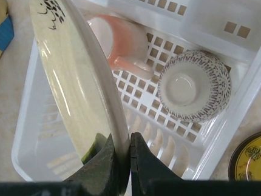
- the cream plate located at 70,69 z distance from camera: 0.179 m.
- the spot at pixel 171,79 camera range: 0.345 m.
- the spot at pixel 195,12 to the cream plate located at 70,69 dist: 0.256 m.
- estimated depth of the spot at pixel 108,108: 0.110 m.
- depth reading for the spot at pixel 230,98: 0.358 m.
